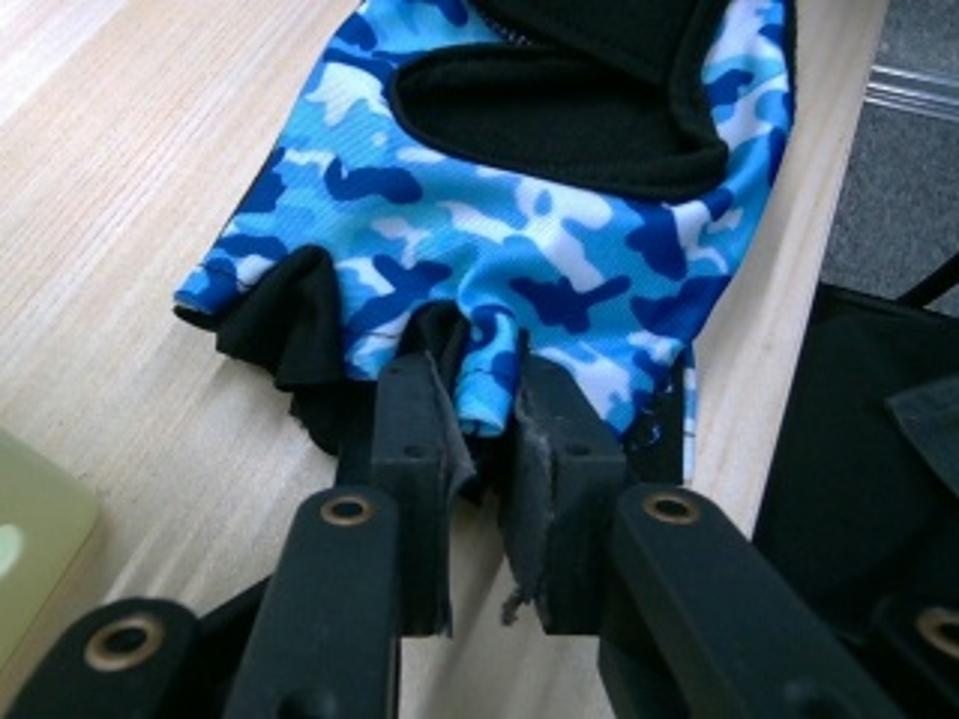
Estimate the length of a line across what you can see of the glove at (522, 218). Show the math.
Real span ≈ 7.6 cm
Edge pixels: (232, 218), (759, 218)
Apparent span = 759 - 232 = 527 px
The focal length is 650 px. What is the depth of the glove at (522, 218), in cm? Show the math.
Distance = focal length * real span / apparent span = 650 * 7.6 / 527 = 9.4 cm
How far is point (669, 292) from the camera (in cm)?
9.1
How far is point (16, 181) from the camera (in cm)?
15.4
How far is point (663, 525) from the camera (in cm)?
6.4
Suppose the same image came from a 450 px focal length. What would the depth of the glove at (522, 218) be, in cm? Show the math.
Distance = focal length * real span / apparent span = 450 * 7.6 / 527 = 6.5 cm
